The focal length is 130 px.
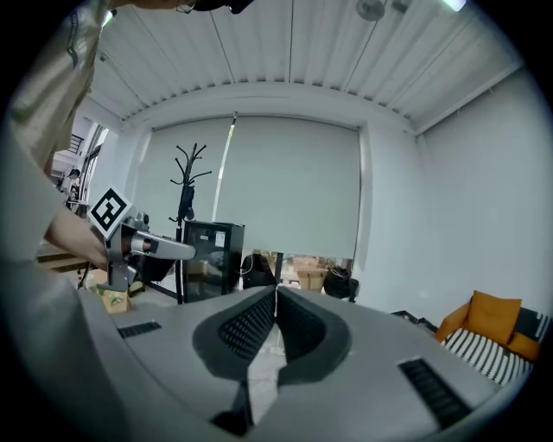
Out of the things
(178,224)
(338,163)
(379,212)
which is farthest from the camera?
(338,163)

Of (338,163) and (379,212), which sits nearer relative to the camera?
(379,212)

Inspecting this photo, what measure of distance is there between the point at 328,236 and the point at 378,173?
3.275 feet

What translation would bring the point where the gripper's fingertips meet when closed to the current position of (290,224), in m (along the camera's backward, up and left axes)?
(-1.401, 0.019, -0.166)

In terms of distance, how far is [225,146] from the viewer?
1570 millimetres

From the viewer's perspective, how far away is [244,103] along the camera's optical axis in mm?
1425

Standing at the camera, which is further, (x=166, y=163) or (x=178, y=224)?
(x=166, y=163)

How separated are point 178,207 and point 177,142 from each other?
111.8 cm

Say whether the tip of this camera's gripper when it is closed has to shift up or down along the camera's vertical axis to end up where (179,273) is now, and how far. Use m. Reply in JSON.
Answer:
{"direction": "down", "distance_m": 0.426}

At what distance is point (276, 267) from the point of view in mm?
1536

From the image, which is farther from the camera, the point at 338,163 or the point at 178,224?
the point at 338,163

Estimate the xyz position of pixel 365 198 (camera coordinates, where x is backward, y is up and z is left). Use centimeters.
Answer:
(-139.9, 27.0, -108.1)

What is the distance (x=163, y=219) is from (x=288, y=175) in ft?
6.140

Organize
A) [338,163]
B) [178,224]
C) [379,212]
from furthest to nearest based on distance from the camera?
[338,163], [379,212], [178,224]

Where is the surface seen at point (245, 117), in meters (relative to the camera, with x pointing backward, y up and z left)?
(-1.582, 1.509, 0.456)

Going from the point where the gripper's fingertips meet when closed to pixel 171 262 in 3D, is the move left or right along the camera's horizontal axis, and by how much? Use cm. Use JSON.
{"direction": "left", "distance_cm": 19.8}

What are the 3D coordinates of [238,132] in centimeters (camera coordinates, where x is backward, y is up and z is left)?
(-157.3, 123.6, 53.2)

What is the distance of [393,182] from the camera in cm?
127.3

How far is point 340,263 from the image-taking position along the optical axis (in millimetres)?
1816

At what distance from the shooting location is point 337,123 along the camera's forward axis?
1518 millimetres

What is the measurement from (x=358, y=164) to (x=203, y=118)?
2.441 m

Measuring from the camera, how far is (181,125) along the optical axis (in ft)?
5.330

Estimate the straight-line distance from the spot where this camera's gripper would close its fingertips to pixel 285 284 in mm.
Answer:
1464

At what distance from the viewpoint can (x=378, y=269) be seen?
1252 mm

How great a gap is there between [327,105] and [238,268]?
227.1 cm

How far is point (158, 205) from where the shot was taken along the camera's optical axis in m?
1.569

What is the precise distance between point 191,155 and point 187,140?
40.76 inches
